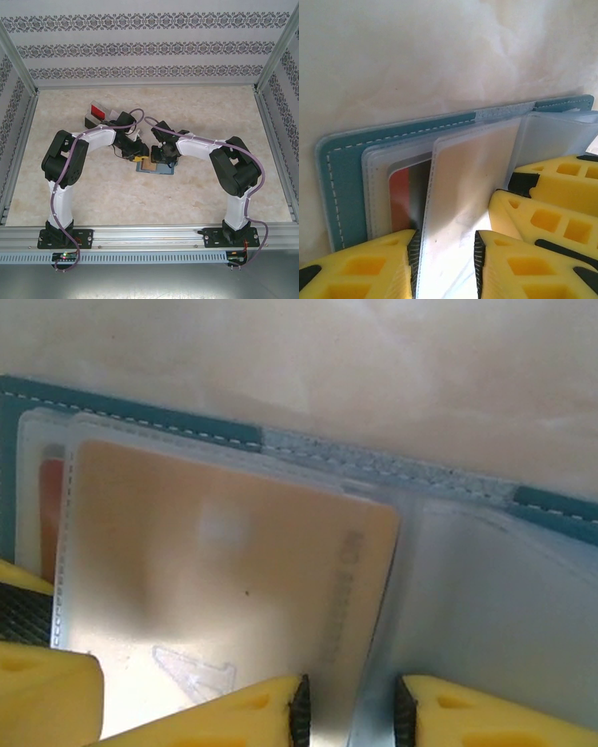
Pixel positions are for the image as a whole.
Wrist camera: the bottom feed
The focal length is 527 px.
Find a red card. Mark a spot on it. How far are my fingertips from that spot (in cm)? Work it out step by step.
Where the fingertips would meet: at (356, 699), depth ≈ 9.3 cm
Red card: at (49, 509), depth ≈ 10.1 cm
Ahead = object depth - fingertip depth = 10.1 - 9.3 = 0.8 cm
Right of the fingertips ≈ -6.0 cm
Down from the fingertips ≈ -3.4 cm
Total distance = √(ahead² + right² + down²) = √(0.8² + (-6.0)² + (-3.4)²) = 6.9 cm
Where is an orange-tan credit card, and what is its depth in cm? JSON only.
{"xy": [219, 562], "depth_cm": 9.1}
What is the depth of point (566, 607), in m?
0.080
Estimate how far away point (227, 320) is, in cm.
8.8
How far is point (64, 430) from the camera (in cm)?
9.8
